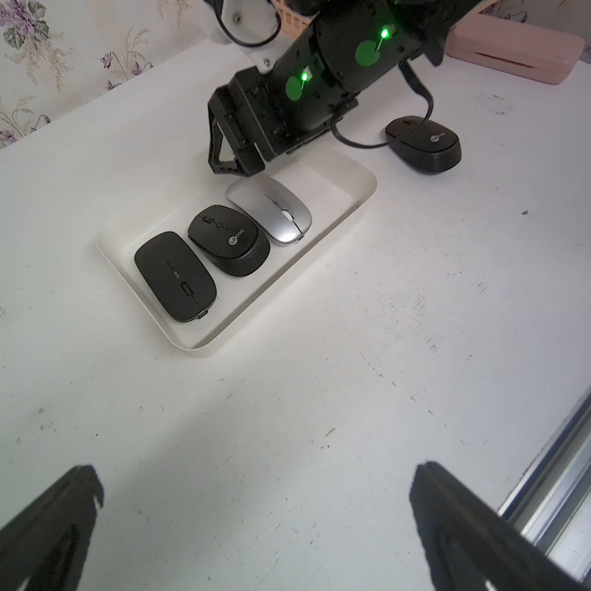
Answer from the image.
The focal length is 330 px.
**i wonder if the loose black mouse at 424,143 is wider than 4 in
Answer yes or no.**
no

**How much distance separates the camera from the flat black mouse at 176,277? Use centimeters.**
34 cm

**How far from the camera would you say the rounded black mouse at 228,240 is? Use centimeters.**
35 cm

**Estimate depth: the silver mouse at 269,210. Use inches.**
15 in

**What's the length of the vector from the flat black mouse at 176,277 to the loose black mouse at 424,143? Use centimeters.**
32 cm

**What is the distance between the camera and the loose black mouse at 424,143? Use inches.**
15 in

